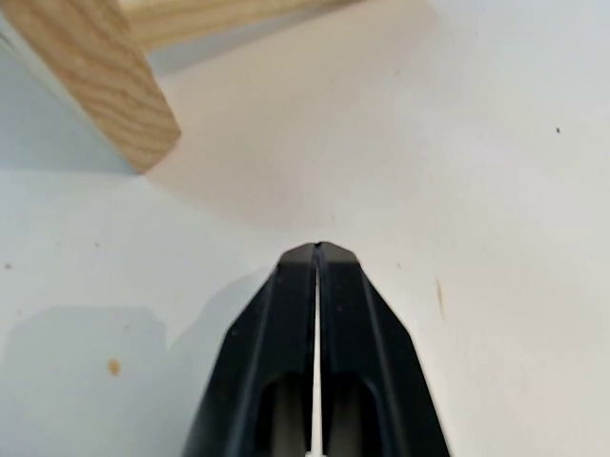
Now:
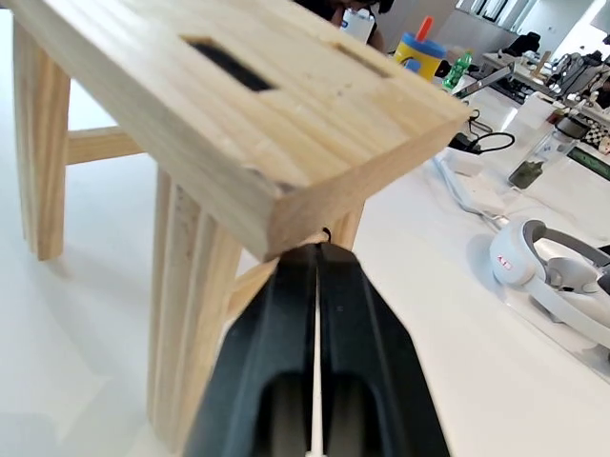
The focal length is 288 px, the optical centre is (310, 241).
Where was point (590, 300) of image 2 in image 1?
out of view
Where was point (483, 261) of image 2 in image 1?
out of view
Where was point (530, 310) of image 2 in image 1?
out of view
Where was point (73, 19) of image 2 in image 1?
out of view
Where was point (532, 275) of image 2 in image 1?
out of view
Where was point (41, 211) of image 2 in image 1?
out of view
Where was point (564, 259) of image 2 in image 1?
out of view
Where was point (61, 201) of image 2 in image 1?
out of view
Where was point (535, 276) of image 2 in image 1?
out of view
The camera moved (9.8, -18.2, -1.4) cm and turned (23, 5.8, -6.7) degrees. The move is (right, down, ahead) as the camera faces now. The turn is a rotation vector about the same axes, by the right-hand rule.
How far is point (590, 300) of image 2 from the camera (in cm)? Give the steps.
In image 1: out of view, so can't triangulate
Estimated depth: about 39.6 cm
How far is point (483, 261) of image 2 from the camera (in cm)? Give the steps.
In image 1: out of view, so can't triangulate
Estimated depth: about 46.9 cm
